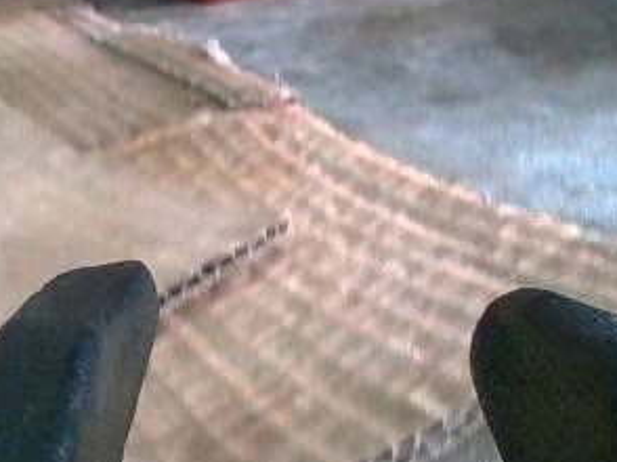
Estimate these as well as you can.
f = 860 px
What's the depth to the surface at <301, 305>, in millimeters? Estimated at 156 millimeters.
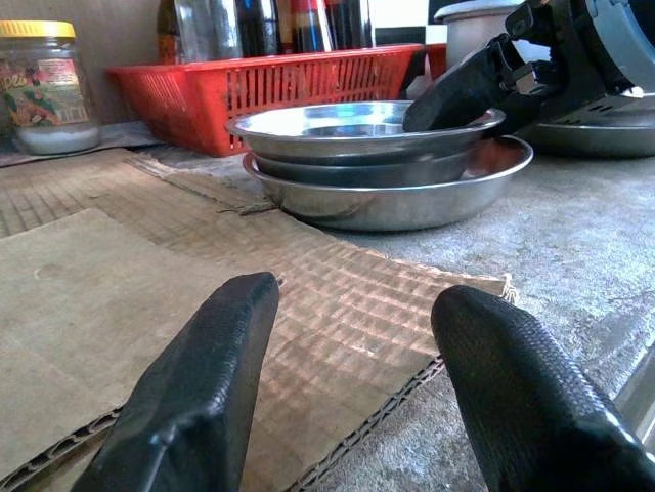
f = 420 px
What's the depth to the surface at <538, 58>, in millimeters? Estimated at 203 millimeters.
